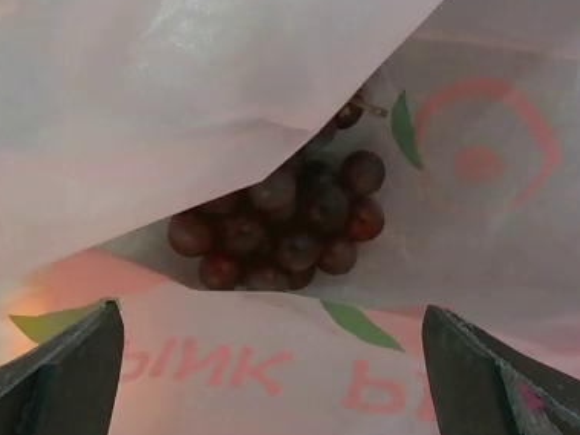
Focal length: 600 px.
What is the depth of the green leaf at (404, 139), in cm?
27.6
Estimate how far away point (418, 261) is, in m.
0.282
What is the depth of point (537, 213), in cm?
26.9
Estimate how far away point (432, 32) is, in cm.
27.0
